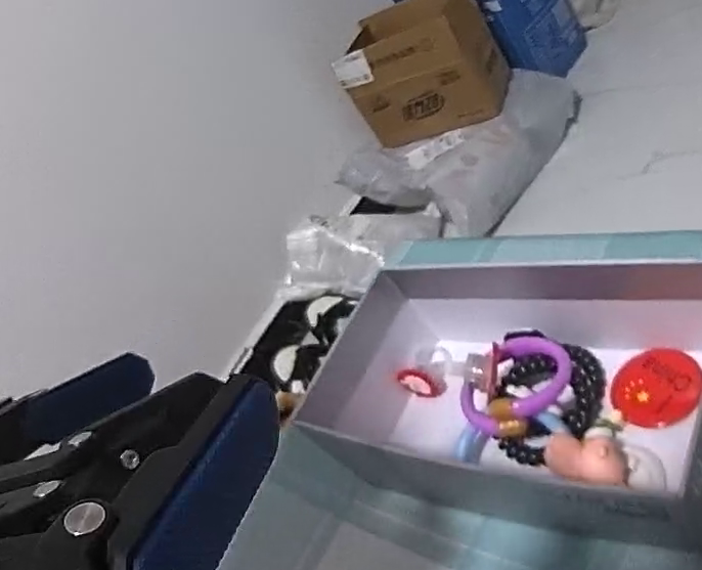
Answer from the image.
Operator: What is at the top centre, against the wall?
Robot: A brown cardboard box
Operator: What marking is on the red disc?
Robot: It has yellow stars and the word "China" on it.
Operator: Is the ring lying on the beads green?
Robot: No, the ring lying on the beads is purple.
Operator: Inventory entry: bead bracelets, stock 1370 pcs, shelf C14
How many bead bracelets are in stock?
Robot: There are 1370 pcs of bead bracelets in stock.
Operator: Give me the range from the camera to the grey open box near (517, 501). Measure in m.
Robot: Estimated at 0.225 metres.
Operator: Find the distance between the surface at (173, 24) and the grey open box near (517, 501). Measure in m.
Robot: It comes to 1.028 metres.
